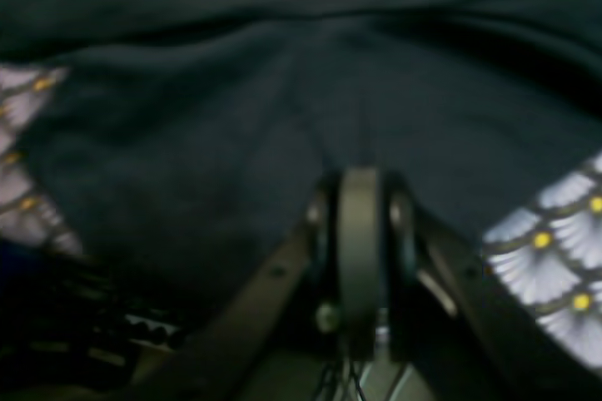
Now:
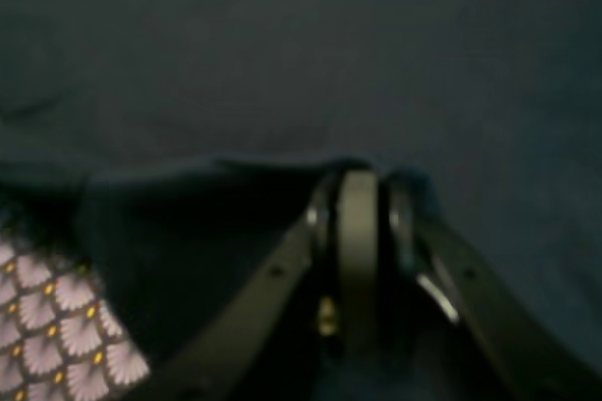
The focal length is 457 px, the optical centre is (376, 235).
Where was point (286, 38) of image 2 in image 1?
out of view
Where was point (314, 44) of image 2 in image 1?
out of view
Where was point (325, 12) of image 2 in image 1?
out of view
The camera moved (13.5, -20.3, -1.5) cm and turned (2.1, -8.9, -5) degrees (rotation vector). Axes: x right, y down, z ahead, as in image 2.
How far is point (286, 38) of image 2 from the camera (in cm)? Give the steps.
Match in image 1: out of view, so can't triangulate
Depth by eye ≈ 27.1 cm
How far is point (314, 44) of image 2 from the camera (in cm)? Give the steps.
Match in image 1: out of view, so can't triangulate
Depth by eye ≈ 26.5 cm
